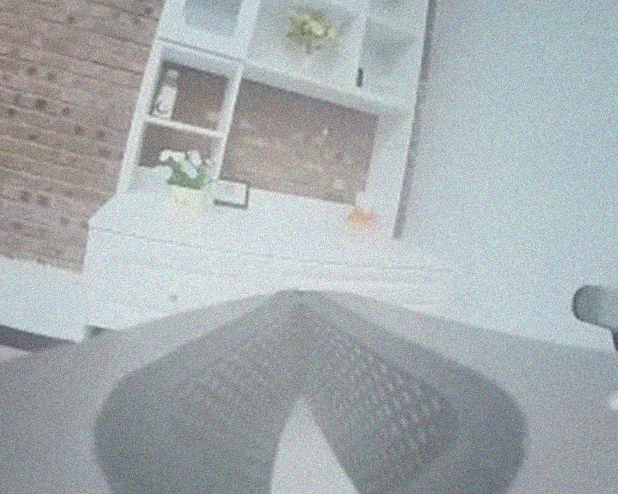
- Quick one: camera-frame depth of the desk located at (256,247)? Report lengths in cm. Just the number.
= 88.6
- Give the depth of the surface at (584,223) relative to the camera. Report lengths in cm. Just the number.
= 103.8
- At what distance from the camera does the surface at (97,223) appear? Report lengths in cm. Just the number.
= 68.6
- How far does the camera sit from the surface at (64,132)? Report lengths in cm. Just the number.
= 112.0
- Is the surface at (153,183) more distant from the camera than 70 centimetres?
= yes
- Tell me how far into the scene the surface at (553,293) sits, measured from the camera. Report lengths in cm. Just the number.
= 114.4
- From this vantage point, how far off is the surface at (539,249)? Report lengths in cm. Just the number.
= 119.3
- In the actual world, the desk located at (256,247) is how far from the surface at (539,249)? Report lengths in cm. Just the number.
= 100.6
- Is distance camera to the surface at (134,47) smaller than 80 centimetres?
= no
